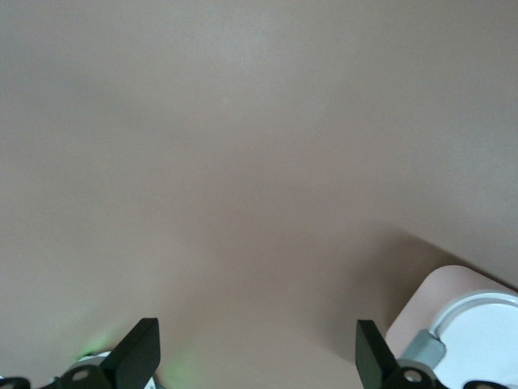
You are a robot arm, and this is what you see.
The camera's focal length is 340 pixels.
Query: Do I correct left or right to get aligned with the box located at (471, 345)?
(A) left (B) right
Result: (B)
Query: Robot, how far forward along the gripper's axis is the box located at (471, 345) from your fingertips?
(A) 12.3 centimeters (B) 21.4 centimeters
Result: (B)
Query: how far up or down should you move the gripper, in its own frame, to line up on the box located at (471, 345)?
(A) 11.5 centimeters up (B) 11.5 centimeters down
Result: (B)
